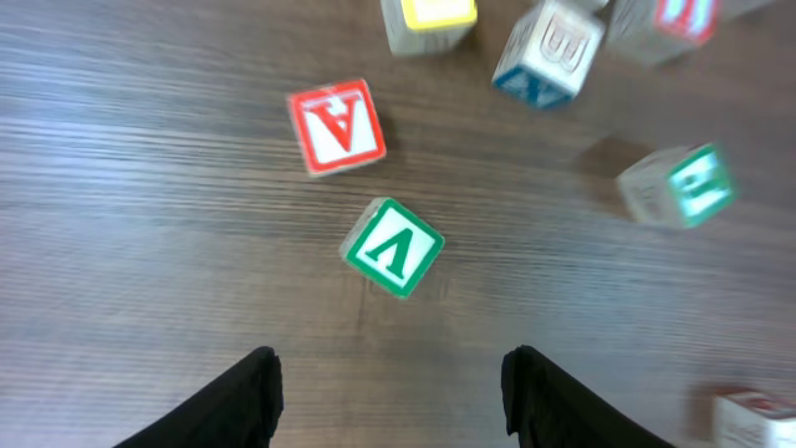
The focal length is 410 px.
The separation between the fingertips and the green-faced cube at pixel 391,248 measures 3 in.
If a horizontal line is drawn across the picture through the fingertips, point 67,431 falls below it.
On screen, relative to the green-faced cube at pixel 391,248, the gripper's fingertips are lower.
